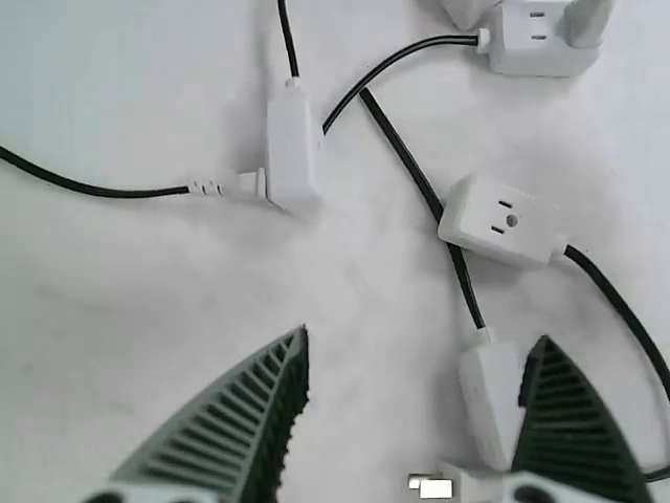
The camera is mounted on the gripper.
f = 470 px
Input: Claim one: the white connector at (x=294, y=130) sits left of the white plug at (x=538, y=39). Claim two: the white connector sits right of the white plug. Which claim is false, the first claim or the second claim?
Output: the second claim
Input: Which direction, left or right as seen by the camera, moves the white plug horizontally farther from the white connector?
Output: right
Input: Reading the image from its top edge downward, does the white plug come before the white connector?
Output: yes
